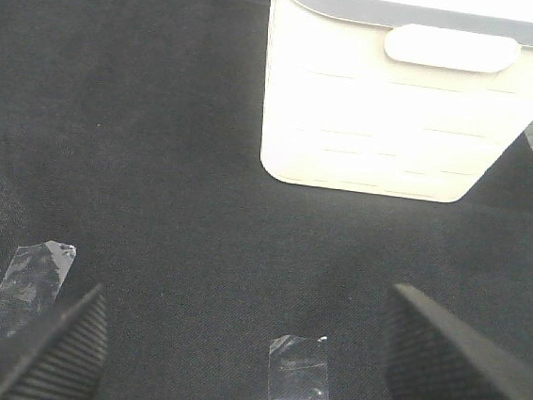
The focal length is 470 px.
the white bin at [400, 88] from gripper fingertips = 28.7 cm
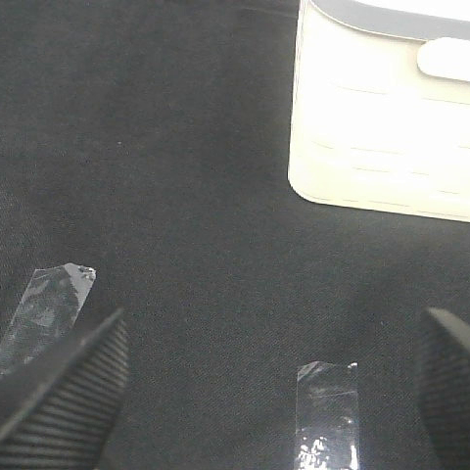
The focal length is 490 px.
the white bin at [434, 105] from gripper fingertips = 28.6 cm
